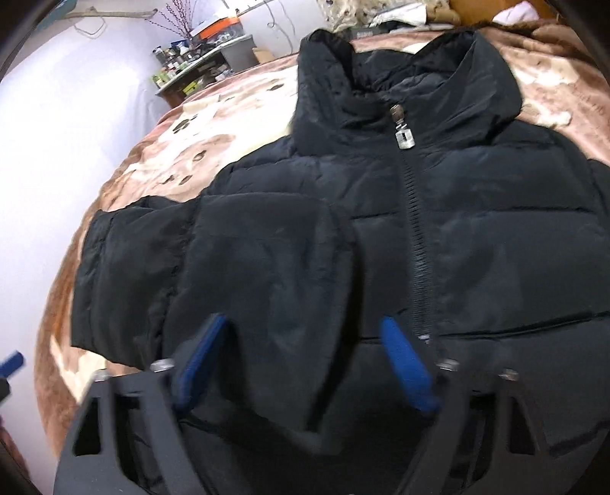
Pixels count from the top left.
Estimate how far from the lens the spot at (280, 338) is. Measure in centimeters. Return JSON. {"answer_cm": 11.5}
Which is closest to the camera between the spot at (228, 366) and the spot at (350, 203)? Return JSON. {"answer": "spot at (228, 366)"}
the depth at the spot at (122, 353)? Measure in centimeters. Return JSON. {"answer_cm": 13.4}
Compute the depth of the spot at (363, 113) in camera coordinates. Measure in centimeters. Return JSON. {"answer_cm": 18.1}
